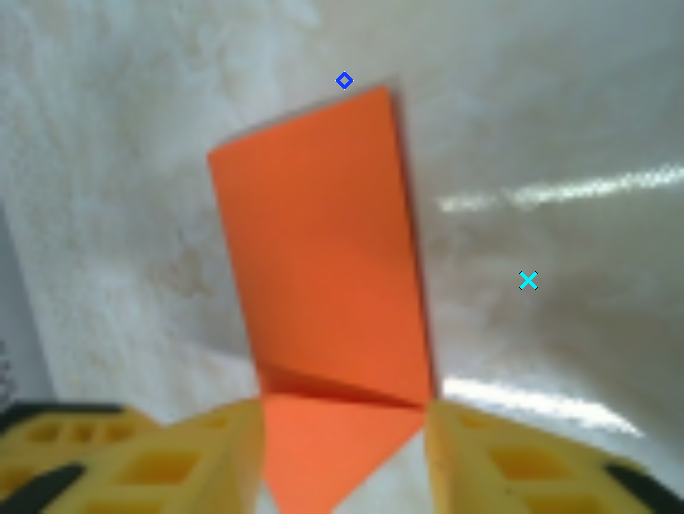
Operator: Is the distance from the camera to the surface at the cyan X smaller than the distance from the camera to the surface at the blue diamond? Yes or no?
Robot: yes
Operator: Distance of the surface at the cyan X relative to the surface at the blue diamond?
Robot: 3.1 inches
